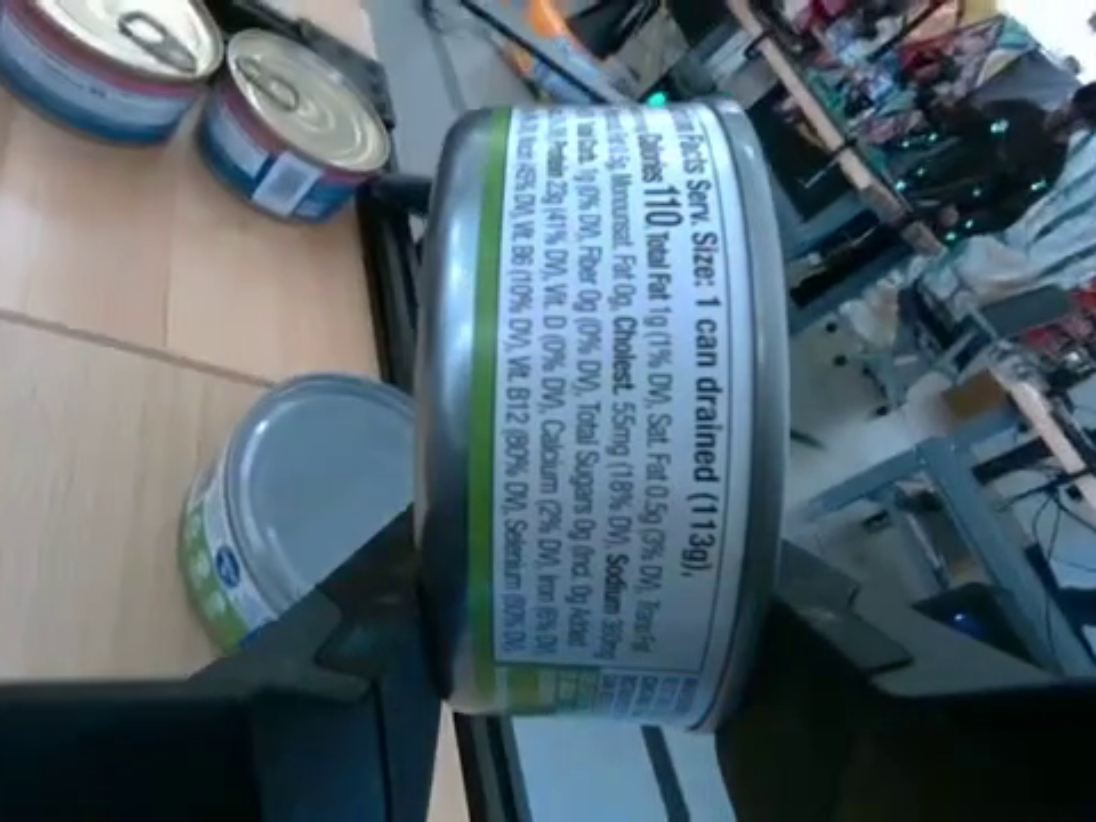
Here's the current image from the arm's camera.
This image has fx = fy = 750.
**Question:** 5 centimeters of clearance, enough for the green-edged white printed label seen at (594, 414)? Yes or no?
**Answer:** Yes

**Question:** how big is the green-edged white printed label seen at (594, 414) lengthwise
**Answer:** 6.8 centimeters

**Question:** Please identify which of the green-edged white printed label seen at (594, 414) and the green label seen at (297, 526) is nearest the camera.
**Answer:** The green-edged white printed label

